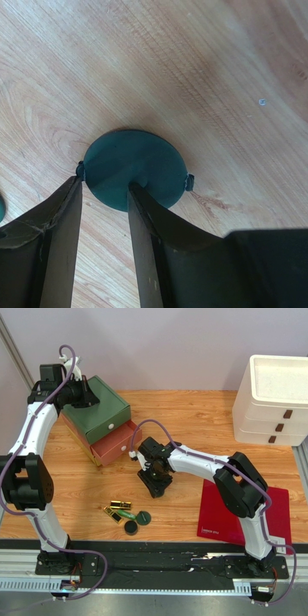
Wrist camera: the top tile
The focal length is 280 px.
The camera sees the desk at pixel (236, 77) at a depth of 11.4 cm.
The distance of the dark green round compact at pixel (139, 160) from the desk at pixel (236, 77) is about 5.4 cm.
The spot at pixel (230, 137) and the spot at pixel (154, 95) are 3.9 cm apart.
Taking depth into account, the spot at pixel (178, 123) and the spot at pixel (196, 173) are 3.0 cm apart.
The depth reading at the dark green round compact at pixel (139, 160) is 13.3 cm.
